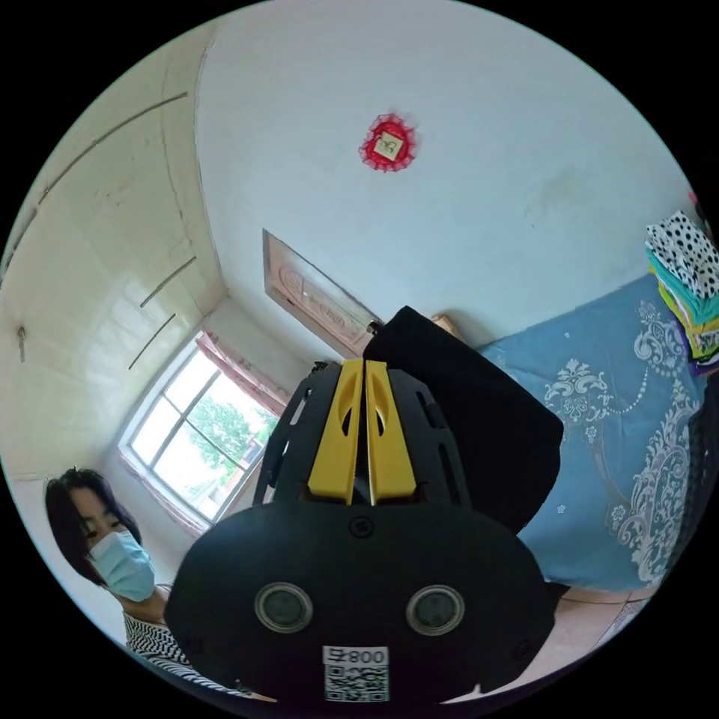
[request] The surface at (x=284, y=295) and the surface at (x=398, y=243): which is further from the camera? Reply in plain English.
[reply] The surface at (x=284, y=295) sits farther back.
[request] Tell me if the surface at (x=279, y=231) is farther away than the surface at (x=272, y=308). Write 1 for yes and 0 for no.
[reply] 0
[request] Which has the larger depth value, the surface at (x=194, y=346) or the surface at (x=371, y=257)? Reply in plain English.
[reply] I'd go with the surface at (x=194, y=346).
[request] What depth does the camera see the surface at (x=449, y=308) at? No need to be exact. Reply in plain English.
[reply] Estimated at 4 feet.
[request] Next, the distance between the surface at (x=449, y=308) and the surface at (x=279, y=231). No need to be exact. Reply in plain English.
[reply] Around 6 feet.
